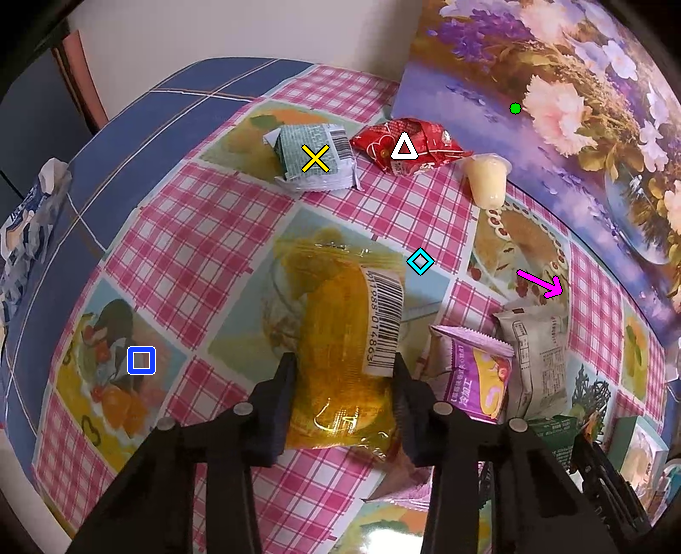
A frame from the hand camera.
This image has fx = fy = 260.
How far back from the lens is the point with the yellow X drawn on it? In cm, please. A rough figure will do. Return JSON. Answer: {"answer_cm": 16}
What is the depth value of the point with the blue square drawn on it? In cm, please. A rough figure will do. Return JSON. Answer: {"answer_cm": 13}
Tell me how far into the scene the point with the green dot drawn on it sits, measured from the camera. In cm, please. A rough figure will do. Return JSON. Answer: {"answer_cm": 15}
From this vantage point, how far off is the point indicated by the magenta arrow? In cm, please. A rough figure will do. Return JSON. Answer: {"answer_cm": 17}
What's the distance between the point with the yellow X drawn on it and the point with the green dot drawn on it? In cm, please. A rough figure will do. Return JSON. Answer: {"answer_cm": 19}
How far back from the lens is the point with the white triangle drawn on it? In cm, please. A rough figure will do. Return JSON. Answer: {"answer_cm": 15}
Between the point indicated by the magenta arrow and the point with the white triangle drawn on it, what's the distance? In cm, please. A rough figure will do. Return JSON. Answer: {"answer_cm": 18}
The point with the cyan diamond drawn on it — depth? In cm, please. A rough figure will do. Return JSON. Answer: {"answer_cm": 17}
